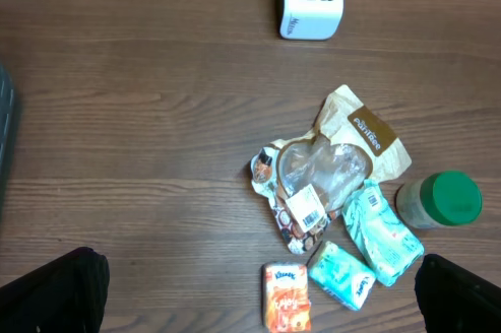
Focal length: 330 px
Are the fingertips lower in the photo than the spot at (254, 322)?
No.
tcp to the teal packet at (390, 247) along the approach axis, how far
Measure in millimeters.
Along the tool axis, the teal packet at (390, 247) sits beyond the tool tip by 254 millimeters.
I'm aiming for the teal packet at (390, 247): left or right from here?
The teal packet at (390, 247) is positioned to the gripper's right.
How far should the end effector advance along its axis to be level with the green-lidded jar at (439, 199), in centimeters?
The approach-axis offset between the TCP and the green-lidded jar at (439, 199) is 25.3 centimeters.
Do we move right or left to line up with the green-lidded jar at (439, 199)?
Relative to the end effector, the green-lidded jar at (439, 199) falls on the right.
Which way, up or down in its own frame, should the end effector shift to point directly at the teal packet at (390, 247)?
In the end effector's frame, pointing straight at the teal packet at (390, 247) requires the gripper to move down.
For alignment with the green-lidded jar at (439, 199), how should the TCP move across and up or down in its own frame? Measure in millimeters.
In the gripper frame, pointing the fingers straight at the green-lidded jar at (439, 199) calls for a shift of 213 millimeters right and 150 millimeters down.
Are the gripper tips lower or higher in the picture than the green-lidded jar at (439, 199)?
In the picture, the gripper tips appear lower than the green-lidded jar at (439, 199).
